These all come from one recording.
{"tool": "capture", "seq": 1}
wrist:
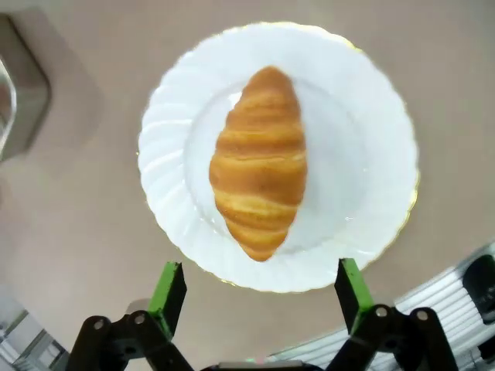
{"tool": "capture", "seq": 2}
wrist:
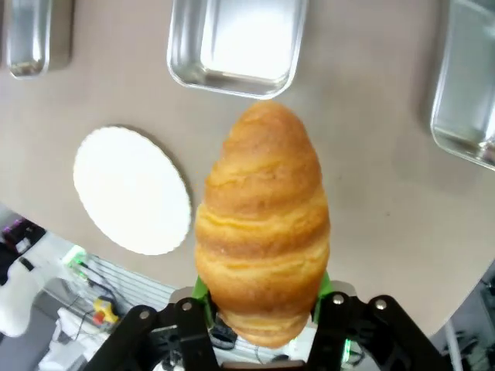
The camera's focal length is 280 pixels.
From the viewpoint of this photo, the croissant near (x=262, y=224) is 9.5 cm away.
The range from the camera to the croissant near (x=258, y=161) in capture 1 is 16.9 cm.
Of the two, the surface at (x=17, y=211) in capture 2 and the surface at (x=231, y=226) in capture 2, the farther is the surface at (x=17, y=211) in capture 2.
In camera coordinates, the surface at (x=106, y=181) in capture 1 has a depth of 25.0 cm.
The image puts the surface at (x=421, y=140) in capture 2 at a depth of 27.2 cm.
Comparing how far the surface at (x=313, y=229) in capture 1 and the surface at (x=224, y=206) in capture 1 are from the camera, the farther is the surface at (x=313, y=229) in capture 1.
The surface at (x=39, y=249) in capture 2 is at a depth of 65.5 cm.
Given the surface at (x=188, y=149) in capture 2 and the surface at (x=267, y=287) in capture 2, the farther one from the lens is the surface at (x=188, y=149) in capture 2.
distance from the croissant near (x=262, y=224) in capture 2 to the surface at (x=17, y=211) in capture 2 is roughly 78.4 cm
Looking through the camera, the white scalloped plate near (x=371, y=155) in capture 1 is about 19.1 cm away.
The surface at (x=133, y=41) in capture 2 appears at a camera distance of 30.3 cm.
